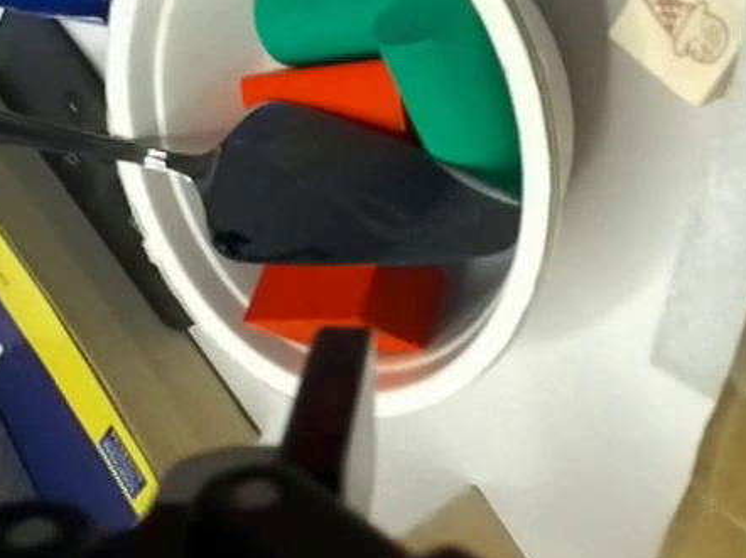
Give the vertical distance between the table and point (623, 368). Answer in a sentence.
Its height is 0.0 centimeters.
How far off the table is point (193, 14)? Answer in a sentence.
It's 4.5 centimeters up.
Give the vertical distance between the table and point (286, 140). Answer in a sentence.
Its height is 5.0 centimeters.
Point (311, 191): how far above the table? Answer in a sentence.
It's 5.7 centimeters up.
